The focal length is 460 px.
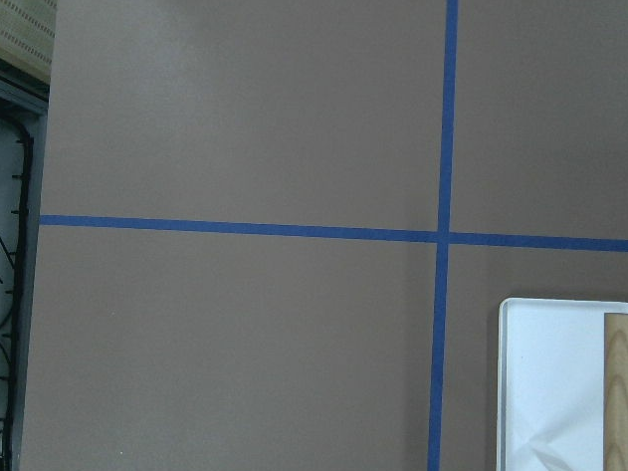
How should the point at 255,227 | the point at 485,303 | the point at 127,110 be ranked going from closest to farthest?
the point at 485,303
the point at 255,227
the point at 127,110

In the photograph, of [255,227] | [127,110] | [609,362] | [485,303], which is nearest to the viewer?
[609,362]

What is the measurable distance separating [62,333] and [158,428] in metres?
0.134

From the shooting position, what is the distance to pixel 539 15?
401 millimetres

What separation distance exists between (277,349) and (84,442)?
8.25 inches

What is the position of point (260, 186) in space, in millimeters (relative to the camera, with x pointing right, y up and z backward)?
(-50, 45, -429)

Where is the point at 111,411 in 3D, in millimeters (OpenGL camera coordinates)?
(-191, -166, -435)

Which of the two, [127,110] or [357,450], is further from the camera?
[127,110]

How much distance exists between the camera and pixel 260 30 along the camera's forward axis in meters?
0.441

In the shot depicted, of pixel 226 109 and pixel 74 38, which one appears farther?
pixel 74 38

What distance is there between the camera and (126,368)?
1.431 ft

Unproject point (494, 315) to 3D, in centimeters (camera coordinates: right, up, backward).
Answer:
(15.1, -6.7, -38.8)

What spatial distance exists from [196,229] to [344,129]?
166mm

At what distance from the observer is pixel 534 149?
393 millimetres

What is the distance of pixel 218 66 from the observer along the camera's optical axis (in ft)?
1.461

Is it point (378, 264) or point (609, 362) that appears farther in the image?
point (378, 264)

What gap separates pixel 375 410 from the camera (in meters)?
0.397

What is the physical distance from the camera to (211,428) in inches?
16.49

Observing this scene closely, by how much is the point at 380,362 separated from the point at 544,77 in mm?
283

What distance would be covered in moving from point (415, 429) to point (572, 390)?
0.131 m

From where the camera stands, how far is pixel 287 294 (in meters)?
0.418

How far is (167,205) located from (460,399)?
1.035ft

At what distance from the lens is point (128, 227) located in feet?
1.467
